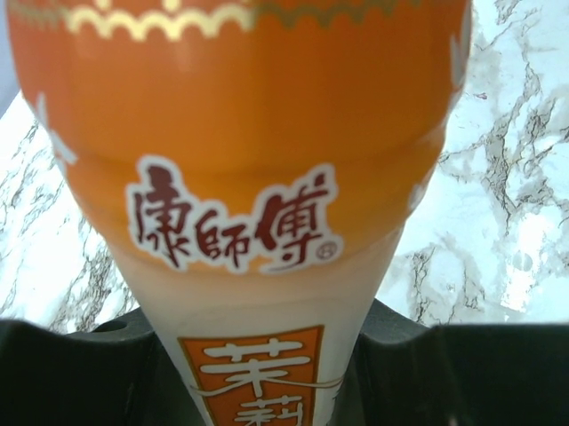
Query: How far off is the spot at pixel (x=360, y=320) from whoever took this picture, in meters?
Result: roughly 0.072 m
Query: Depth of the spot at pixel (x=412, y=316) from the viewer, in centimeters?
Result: roughly 26.4 cm
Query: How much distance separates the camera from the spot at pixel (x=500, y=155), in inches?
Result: roughly 11.2 in
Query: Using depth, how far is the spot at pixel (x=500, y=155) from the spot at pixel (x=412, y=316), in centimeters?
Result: roughly 15.0 cm
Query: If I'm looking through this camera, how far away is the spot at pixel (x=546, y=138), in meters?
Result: roughly 0.277 m
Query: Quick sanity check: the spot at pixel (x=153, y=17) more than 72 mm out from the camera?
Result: nope
